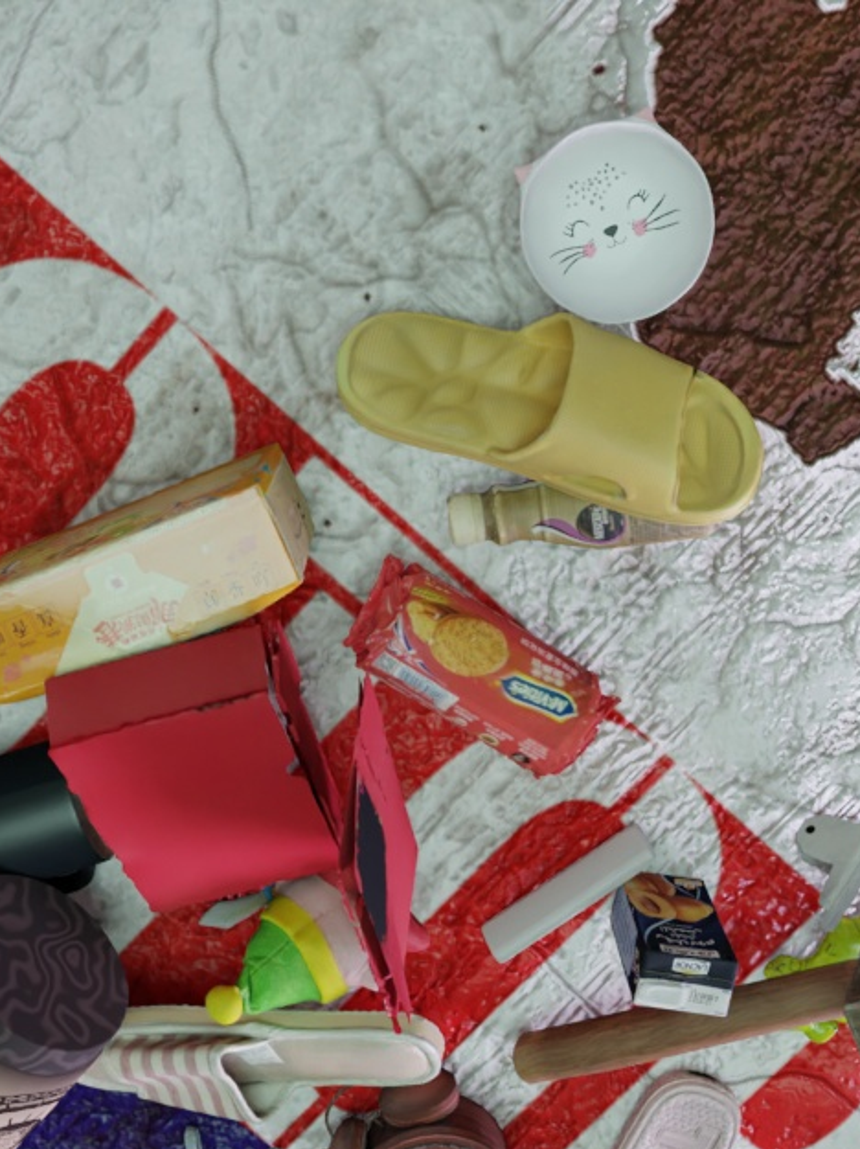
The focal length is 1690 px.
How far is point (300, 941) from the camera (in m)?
1.052
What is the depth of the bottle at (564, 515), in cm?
104.9
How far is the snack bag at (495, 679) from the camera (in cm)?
107.3
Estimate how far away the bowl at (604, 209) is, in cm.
100.4
